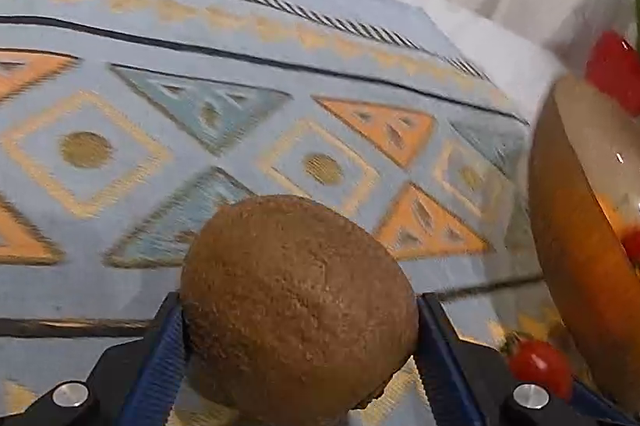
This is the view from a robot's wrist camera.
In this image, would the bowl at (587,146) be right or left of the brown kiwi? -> right
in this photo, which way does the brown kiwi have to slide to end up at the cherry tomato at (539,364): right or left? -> right
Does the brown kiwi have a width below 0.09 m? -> yes
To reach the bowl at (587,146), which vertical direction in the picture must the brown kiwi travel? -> up
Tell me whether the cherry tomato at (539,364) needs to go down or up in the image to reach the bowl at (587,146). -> up
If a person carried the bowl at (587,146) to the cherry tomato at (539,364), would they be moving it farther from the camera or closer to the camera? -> closer
